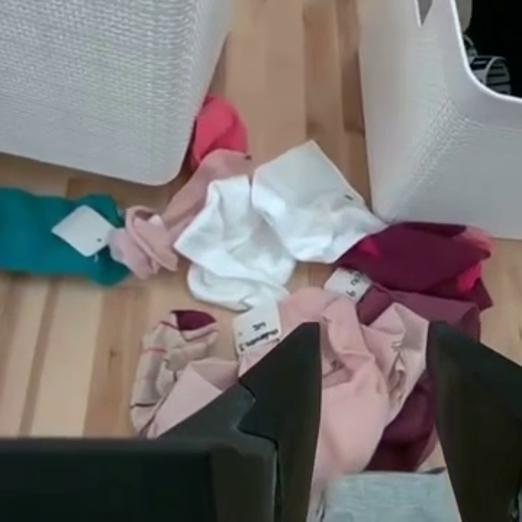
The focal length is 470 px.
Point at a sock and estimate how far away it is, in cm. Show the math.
Pixel: (179, 341)
Edges: (131, 416), (198, 311)
Apparent size = sqrt((198 - 131)^2 + (416 - 311)^2) = 125 px
Physical size ≈ 9.4 cm
Depth = focal length * physical size / apparent size = 470 * 9.4 / 125 = 35.3 cm
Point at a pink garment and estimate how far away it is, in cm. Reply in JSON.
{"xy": [139, 241], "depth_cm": 36.7}
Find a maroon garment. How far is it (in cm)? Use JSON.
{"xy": [408, 441], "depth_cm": 37.6}
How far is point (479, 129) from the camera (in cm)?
31.2
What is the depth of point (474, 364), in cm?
8.2
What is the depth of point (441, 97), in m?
0.319
